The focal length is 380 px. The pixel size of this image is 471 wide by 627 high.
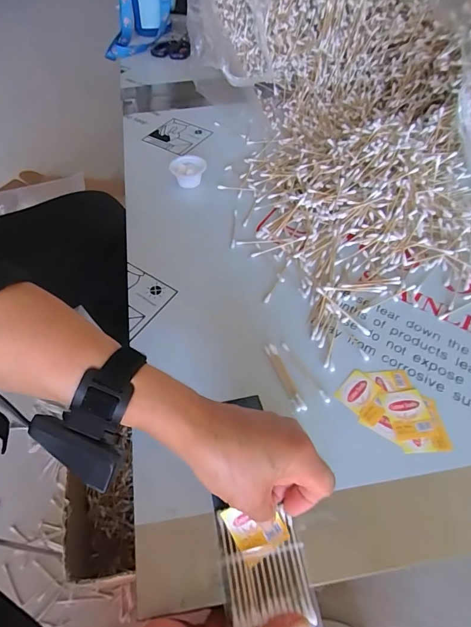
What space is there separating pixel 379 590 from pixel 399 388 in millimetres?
501

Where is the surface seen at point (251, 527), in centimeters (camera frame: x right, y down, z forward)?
(1.0, 16.4, 31.5)

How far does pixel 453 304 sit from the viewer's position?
44.7 cm

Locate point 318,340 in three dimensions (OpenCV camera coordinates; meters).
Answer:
(0.086, 0.026, 0.414)

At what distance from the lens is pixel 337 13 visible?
614 mm

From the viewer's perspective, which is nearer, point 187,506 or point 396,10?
point 187,506

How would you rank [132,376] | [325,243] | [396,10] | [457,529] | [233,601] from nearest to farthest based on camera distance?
[132,376]
[233,601]
[457,529]
[325,243]
[396,10]

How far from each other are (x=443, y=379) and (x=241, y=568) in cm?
25.6

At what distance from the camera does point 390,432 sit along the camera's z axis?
14.51 inches

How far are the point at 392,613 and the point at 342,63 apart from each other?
94.6cm

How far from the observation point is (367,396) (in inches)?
15.18

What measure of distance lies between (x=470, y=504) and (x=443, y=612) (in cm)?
49.8

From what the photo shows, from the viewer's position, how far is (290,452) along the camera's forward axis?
26.9 centimetres

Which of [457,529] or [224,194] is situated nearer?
[457,529]

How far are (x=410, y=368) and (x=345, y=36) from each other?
1.929ft

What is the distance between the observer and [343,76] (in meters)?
0.666

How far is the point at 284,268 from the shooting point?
0.467m

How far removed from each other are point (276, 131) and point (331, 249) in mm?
277

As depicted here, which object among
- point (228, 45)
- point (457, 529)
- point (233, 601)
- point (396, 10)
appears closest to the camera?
point (233, 601)

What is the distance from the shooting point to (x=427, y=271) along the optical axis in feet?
1.542

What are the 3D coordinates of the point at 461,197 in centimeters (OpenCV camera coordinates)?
(29.8, -15.8, 51.6)

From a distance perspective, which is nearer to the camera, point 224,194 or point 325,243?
point 325,243

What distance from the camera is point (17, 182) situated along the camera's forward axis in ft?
3.732
